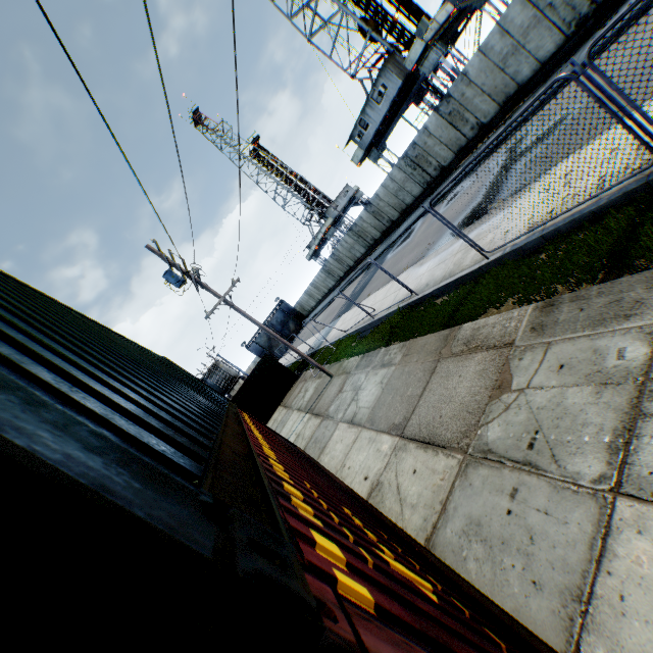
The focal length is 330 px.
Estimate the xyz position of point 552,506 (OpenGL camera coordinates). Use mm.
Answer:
(2313, -1843, -3342)

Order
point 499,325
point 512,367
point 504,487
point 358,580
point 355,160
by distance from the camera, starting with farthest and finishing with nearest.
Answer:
point 355,160
point 499,325
point 512,367
point 504,487
point 358,580

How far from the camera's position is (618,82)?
882 cm

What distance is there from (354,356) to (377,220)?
65.0 ft

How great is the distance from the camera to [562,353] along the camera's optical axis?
14.6 ft

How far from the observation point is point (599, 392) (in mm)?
3670

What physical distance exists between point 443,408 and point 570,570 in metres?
3.23

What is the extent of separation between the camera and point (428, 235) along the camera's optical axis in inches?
686

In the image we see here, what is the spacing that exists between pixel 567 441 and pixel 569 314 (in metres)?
2.05

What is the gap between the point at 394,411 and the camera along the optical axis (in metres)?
7.65

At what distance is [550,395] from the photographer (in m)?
4.20

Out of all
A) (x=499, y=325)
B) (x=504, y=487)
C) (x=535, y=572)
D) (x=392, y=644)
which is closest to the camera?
(x=392, y=644)

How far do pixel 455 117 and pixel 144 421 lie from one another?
23.4 m

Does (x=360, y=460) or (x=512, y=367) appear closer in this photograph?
(x=512, y=367)

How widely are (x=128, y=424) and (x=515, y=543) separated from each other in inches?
159

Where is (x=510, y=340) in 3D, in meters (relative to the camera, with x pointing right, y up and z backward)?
(3.16, -0.24, -5.59)

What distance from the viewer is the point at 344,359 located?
15602 mm

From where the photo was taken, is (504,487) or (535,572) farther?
(504,487)

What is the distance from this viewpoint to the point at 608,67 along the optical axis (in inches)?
398

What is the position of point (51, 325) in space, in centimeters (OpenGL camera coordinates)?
(-172, 0, -204)

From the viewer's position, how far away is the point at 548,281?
5.78m

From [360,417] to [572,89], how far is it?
1392cm

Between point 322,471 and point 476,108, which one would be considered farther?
point 476,108
